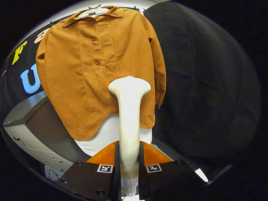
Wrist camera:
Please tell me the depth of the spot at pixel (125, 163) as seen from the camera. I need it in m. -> ~0.092 m
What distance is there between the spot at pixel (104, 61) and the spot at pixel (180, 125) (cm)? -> ~74.4 cm
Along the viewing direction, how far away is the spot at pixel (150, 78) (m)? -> ~0.299 m
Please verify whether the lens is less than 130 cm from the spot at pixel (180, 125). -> yes
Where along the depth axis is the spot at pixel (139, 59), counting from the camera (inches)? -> ~10.5 in
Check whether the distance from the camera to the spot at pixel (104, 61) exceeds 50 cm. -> no
